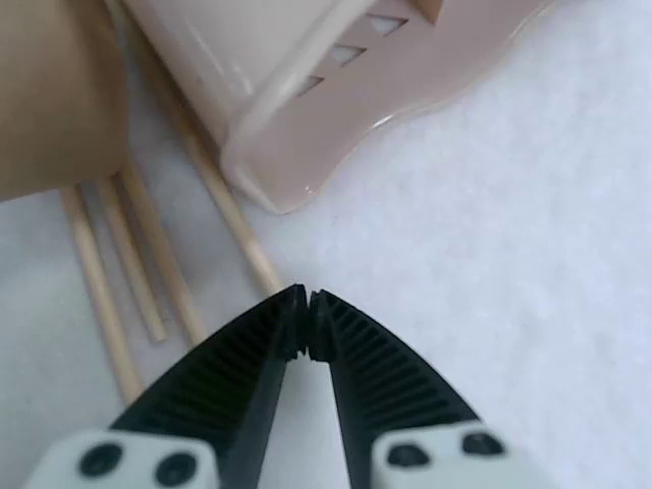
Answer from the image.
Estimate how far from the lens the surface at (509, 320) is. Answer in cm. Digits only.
13.5

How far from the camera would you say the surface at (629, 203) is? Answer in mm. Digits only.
134

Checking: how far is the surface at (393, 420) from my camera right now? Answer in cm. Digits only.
8.4

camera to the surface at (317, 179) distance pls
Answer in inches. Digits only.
5.5

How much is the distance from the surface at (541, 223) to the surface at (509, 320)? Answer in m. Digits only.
0.030

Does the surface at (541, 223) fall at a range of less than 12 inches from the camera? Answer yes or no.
Yes

